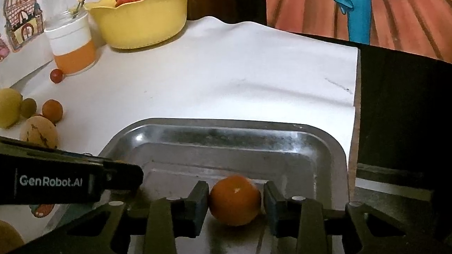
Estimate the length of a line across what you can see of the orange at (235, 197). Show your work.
Actual size ≈ 3.0 cm
Opposite edges: (235, 174), (235, 226)
Apparent size = 226 - 174 = 52 px
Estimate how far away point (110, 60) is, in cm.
42.6
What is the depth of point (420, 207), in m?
0.81
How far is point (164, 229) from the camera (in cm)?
7.2
